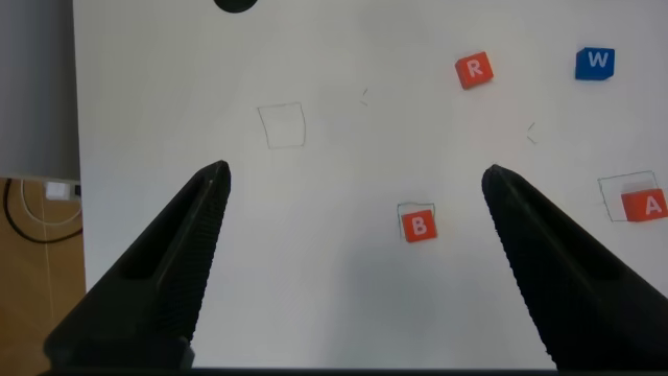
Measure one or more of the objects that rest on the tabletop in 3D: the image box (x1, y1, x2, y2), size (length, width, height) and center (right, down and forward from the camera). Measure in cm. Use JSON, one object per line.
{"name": "blue letter block", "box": [575, 47, 615, 80], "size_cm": [3.4, 3.1, 1.6], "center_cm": [27.5, -12.9, 35.9]}
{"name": "red letter block", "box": [455, 52, 494, 90], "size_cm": [3.3, 3.1, 1.8], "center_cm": [14.8, -12.3, 36.2]}

